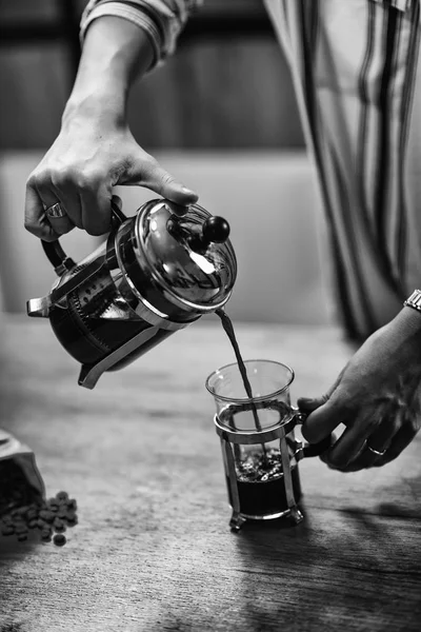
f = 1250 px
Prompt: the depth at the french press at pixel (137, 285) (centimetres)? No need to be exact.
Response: approximately 95cm

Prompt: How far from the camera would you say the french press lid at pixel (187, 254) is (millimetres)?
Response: approximately 939mm

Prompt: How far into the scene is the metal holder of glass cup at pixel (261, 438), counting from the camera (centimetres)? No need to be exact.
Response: approximately 99cm

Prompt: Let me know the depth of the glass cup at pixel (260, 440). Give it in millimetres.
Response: approximately 993mm

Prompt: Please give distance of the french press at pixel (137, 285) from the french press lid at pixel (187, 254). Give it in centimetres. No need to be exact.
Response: approximately 5cm

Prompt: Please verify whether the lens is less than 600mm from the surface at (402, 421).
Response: no

